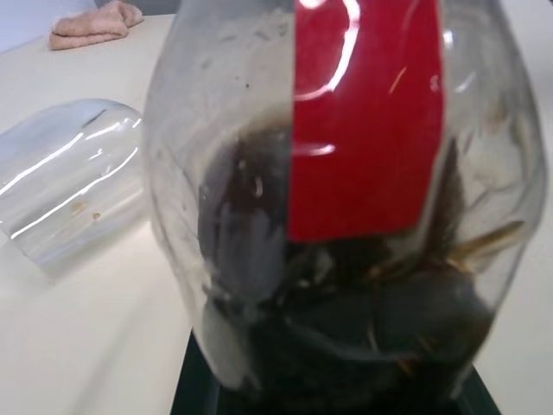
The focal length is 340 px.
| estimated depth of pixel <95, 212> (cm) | 19 |
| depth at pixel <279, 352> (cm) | 6 |
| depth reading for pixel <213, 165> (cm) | 19 |
